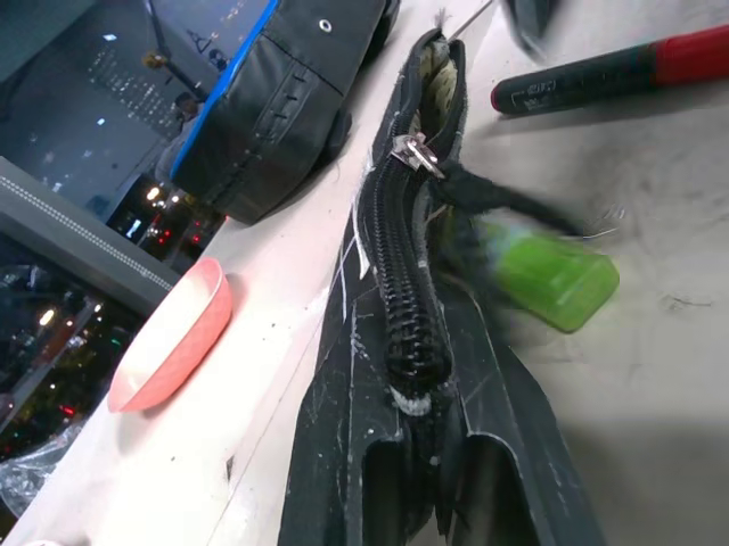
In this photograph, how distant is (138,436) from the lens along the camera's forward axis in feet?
1.227

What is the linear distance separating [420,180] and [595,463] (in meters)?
0.079

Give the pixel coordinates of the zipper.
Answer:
[402, 245]

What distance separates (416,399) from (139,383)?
1.350ft

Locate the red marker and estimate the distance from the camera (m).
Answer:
(591, 76), 0.189 m

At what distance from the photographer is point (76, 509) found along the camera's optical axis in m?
0.371

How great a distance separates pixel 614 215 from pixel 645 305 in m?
0.039

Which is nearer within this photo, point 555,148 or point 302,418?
point 302,418

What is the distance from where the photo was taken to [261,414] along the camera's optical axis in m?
0.250

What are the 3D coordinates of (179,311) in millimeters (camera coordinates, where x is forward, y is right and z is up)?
(447, -183, -33)

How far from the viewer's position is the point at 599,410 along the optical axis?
0.116m

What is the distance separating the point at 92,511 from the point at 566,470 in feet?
1.307

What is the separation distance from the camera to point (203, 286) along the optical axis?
44.5 cm

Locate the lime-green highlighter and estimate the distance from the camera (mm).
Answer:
(553, 270), 139 mm

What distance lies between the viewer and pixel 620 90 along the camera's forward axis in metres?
0.182

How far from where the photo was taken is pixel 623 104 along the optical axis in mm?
181

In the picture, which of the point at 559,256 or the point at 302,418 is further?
the point at 559,256

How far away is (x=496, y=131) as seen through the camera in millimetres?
243

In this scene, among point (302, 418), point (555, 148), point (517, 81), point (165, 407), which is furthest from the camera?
point (165, 407)

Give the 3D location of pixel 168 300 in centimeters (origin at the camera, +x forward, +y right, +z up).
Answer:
(45.4, -19.7, -2.3)
